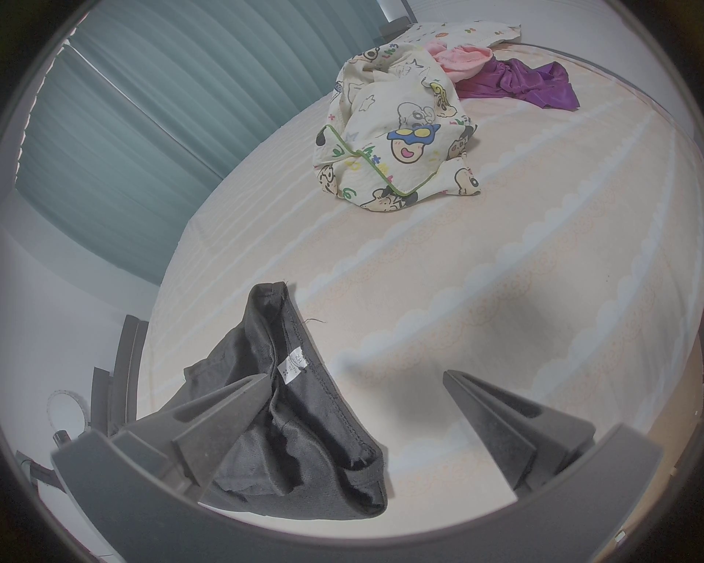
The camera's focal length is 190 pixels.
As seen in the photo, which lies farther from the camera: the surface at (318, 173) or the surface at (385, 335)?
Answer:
The surface at (318, 173)
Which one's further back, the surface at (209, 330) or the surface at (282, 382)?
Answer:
The surface at (209, 330)
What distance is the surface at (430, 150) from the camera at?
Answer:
0.137 m
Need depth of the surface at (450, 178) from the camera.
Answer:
0.138 m
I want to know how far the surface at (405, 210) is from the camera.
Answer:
0.168 m
